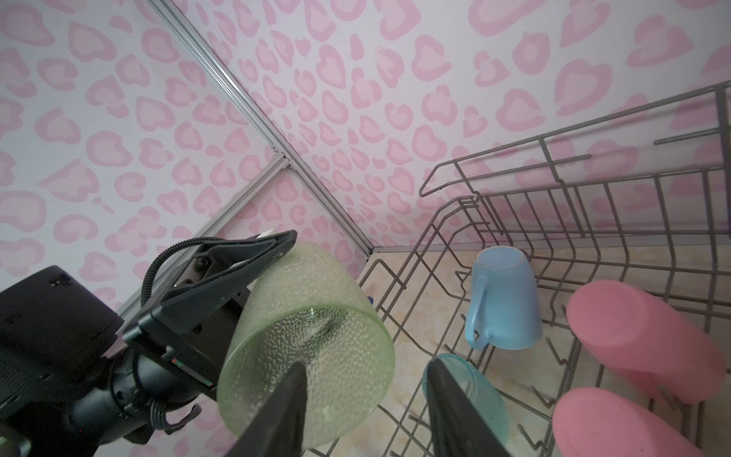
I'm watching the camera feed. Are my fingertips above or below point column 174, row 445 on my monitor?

above

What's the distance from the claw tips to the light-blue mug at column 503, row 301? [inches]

10.8

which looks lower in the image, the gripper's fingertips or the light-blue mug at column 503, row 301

the gripper's fingertips

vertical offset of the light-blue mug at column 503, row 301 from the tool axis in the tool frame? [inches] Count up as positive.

-4.8

